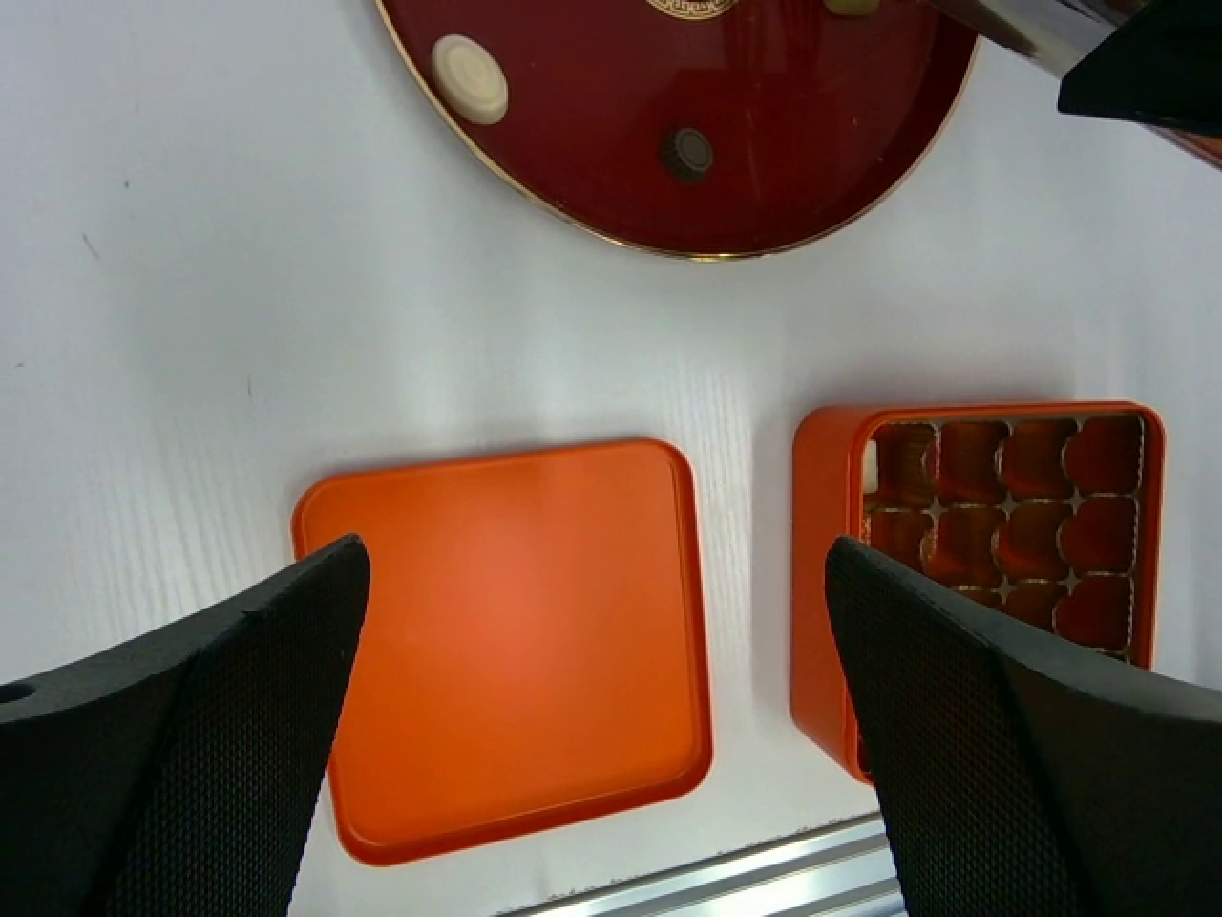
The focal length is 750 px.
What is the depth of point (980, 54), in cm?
39.6
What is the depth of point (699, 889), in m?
0.404
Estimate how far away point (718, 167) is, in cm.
36.0
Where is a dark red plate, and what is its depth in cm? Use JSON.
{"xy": [816, 106], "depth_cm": 37.0}
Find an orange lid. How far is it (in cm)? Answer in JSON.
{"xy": [527, 692], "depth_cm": 36.5}
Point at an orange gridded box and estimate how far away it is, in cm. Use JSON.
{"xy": [1020, 505], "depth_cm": 37.6}
